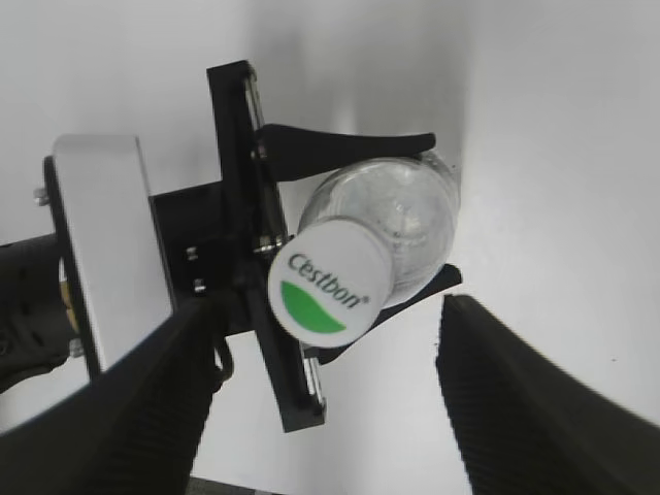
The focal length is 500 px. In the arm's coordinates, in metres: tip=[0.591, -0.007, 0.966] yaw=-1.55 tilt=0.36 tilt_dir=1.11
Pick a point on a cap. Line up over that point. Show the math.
Cap: pixel (327, 291)
Spot straight below the gripper: (342, 312)
Error right in the image ≈ -0.004 m
Error up in the image ≈ 0.005 m
Image right, in the arm's axes = (cos(yaw), sin(yaw)) = (cos(-1.55), sin(-1.55)) = (0.021, -1.000)
Image up, in the arm's axes = (-sin(yaw), cos(yaw)) = (1.000, 0.021)
Move = error right × image right + error up × image up = -0.004 × (0.021, -1.000) + 0.005 × (1.000, 0.021) = (0.005, 0.004) m
Target = tip + move = (0.591, -0.007) + (0.005, 0.004) = (0.596, -0.003) m
Distance to move = √(0.005² + 0.004²) = 0.006 m
Lined up already (within 0.02 m)? 0.006 < 0.02, so yes
